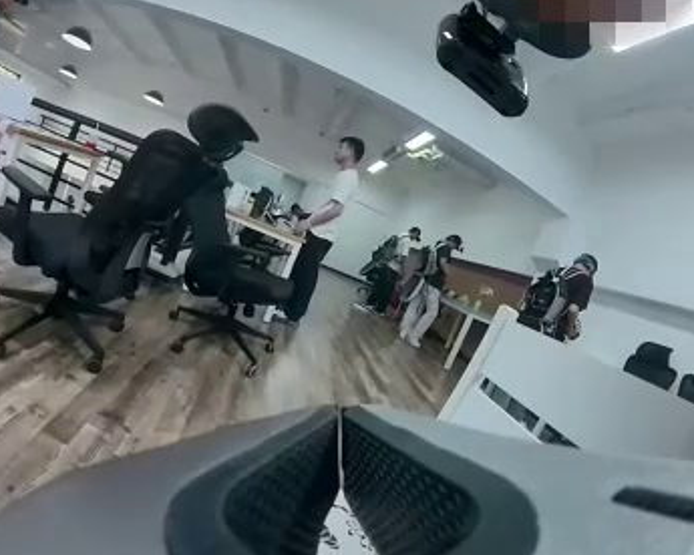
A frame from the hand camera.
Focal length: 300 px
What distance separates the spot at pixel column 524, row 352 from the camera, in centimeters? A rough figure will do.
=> about 41 cm
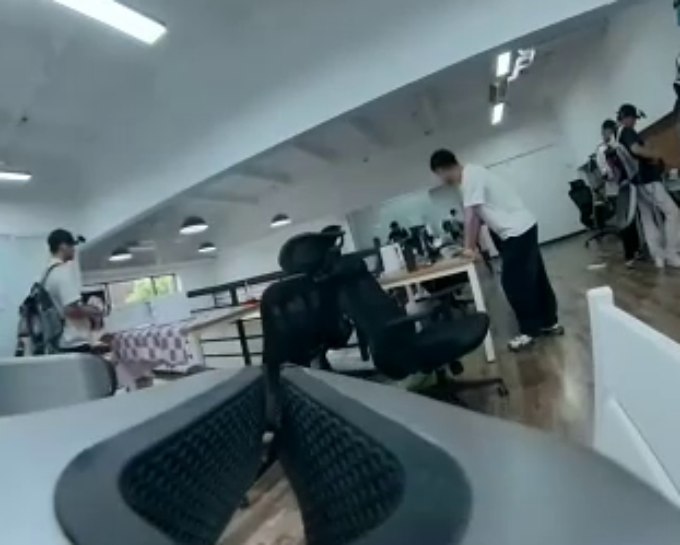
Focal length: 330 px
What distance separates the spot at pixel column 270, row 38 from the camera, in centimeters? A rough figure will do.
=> about 262 cm
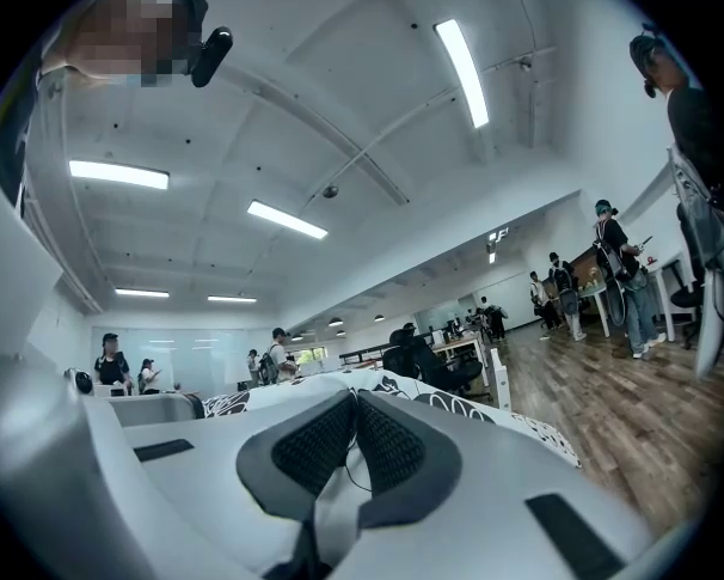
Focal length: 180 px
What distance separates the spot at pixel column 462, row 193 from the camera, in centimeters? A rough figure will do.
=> about 260 cm
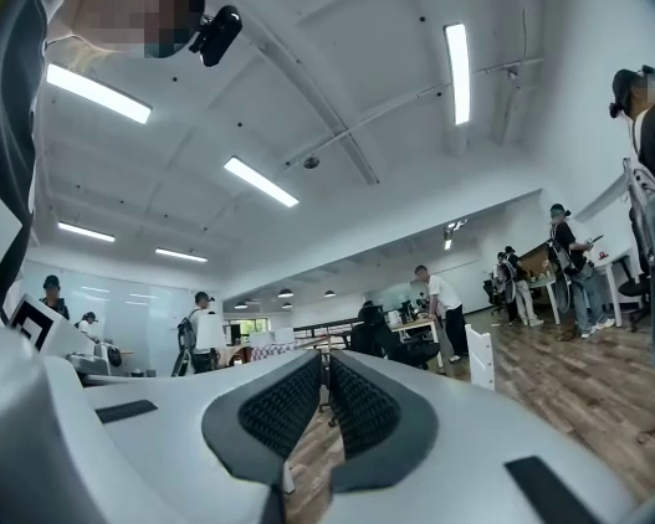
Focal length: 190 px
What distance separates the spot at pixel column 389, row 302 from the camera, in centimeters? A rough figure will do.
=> about 538 cm
